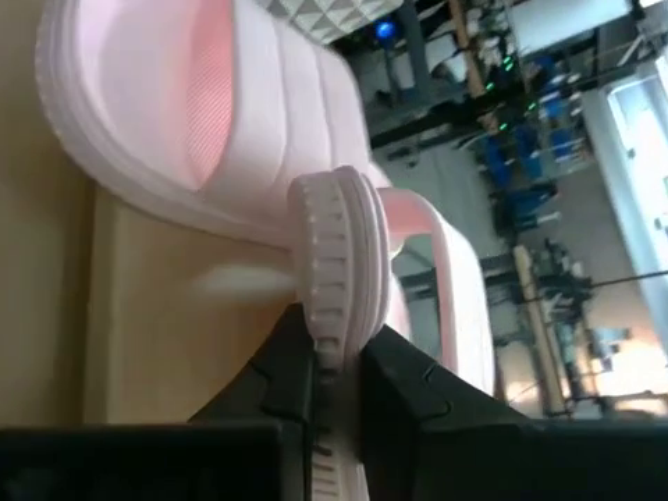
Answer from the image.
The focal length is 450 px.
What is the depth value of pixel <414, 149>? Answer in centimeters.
377.7 cm
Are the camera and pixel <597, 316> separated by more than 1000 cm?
no
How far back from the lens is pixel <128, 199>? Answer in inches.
6.0 in
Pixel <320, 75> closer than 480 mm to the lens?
yes
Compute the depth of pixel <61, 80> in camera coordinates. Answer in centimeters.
12.3 cm
